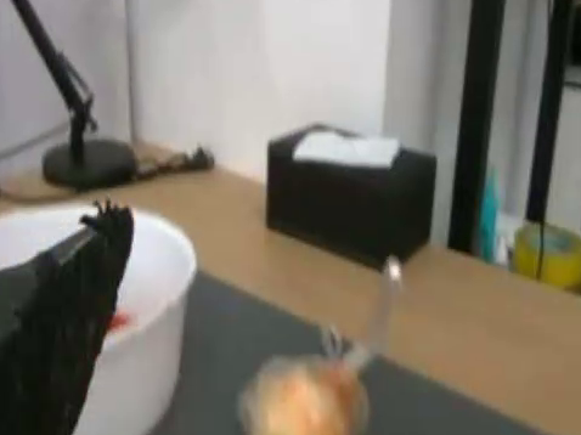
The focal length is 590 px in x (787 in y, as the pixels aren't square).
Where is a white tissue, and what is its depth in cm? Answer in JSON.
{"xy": [325, 146], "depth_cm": 78.6}
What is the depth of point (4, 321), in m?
0.083
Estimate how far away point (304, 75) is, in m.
0.915
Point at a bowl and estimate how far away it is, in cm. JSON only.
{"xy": [137, 365], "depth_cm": 43.8}
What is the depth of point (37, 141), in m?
1.099
